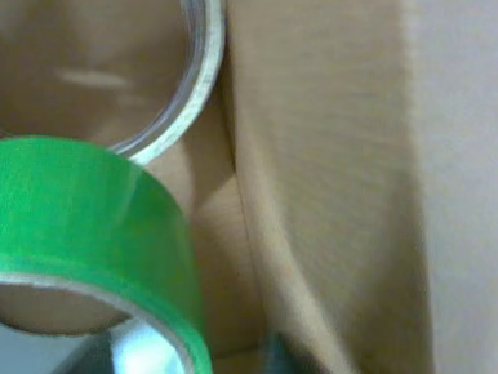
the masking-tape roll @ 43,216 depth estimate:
8 cm
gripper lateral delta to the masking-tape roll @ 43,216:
left: 3 cm
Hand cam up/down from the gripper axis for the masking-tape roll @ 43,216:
up
